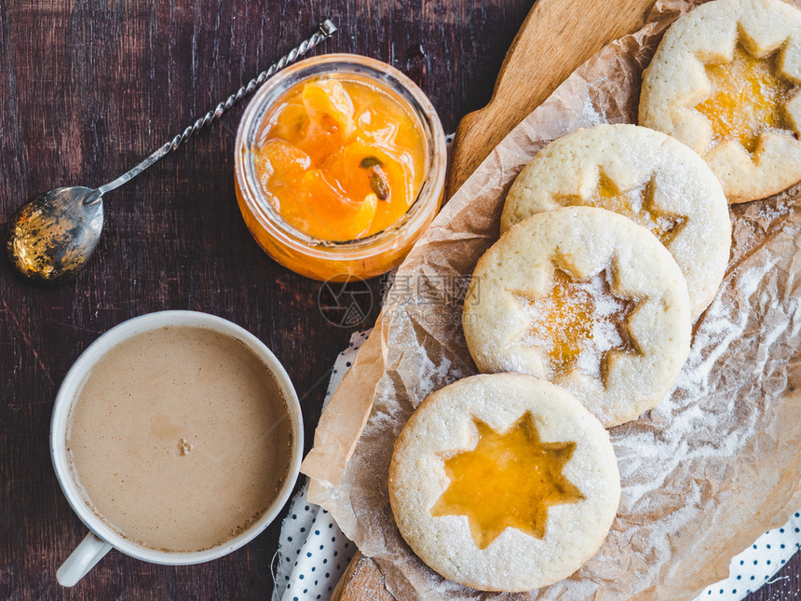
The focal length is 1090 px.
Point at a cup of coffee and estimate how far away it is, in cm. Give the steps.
Pixel: (173, 440)
Opposite edges: (67, 585), (251, 335)
Span in pixels = sqrt((251 - 67)^2 + (585 - 335)^2) = 310 px
Physical span: about 10.8 cm
Distance from the camera = focal length * physical span / span in pixels = 1090 * 10.8 / 310 = 38.0 cm
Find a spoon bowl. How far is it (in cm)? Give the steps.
Pixel: (55, 233)
Opposite edges: (19, 271), (95, 190)
Span in pixels = sqrt((95 - 19)^2 + (271 - 190)^2) = 111 px
Physical span: about 4.2 cm
Distance from the camera = focal length * physical span / span in pixels = 1090 * 4.2 / 111 = 41.2 cm
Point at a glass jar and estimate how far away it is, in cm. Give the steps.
Pixel: (353, 250)
Opposite edges: (321, 280), (360, 56)
Span in pixels = sqrt((360 - 321)^2 + (280 - 56)^2) = 227 px
Physical span: about 7.9 cm
Distance from the camera = focal length * physical span / span in pixels = 1090 * 7.9 / 227 = 37.9 cm
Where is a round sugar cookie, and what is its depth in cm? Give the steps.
Pixel: (635, 195)
Opposite edges: (538, 154), (730, 236)
Span in pixels = sqrt((730 - 538)^2 + (236 - 154)^2) = 209 px
Physical span: about 7.4 cm
Distance from the camera = focal length * physical span / span in pixels = 1090 * 7.4 / 209 = 38.6 cm
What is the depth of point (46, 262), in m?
0.409
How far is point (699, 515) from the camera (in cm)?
40.4
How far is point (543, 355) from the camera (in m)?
0.390
